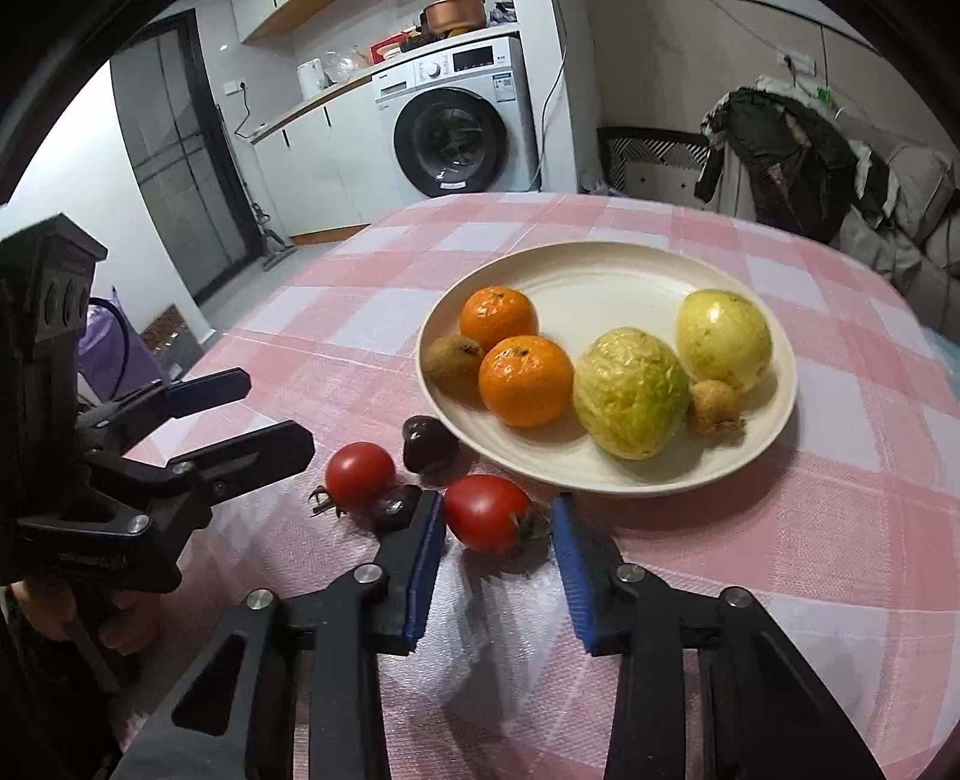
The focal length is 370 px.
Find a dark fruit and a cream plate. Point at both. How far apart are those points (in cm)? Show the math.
Dark fruit: pixel (431, 448), depth ≈ 15.1 cm
Cream plate: pixel (585, 288), depth ≈ 23.5 cm
Difference in the image plane ≈ 13.2 cm
Depth difference = 23.5 - 15.1 = 8.4 cm
Distance = √(difference in the image plane² + depth difference²) = √(13.2² + 8.4²) = 15.6 cm
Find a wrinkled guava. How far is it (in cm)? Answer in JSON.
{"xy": [631, 386], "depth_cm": 12.0}
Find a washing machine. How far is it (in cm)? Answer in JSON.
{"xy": [455, 112], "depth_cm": 100.5}
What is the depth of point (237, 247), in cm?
168.8
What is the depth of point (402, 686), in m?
0.10
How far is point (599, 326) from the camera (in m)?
0.21
